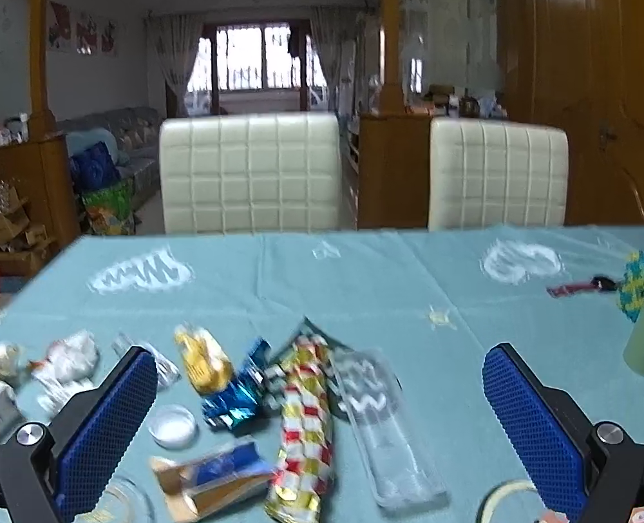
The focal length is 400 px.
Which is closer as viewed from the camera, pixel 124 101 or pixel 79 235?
pixel 79 235

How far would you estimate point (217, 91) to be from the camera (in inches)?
185.68

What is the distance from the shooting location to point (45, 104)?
1845mm

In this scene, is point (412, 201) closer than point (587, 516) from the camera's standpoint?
No

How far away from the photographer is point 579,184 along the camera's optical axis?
157.3cm

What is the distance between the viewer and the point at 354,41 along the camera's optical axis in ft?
15.245

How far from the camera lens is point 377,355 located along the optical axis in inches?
16.04

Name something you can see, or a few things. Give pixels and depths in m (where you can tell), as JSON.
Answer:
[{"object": "blue foil wrapper", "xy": [234, 400], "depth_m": 0.309}, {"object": "red-gold checked wrapper", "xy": [305, 442], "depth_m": 0.260}, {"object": "blue-brown packet", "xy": [212, 480], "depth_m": 0.249}, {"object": "clear plastic tray", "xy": [389, 435]}]

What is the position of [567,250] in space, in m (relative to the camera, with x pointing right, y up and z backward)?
(0.457, 0.015, -0.641)

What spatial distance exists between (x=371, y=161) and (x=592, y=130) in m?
1.154

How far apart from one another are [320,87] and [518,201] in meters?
4.541

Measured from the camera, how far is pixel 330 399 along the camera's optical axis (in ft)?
1.147

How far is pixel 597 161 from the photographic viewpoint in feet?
4.687

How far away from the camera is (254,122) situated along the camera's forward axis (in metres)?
0.811

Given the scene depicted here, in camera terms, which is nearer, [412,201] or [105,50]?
[412,201]

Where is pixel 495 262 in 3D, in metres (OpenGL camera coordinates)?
(0.283, -0.004, -0.606)

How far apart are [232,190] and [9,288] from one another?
6.767 ft

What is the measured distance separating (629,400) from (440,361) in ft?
0.721
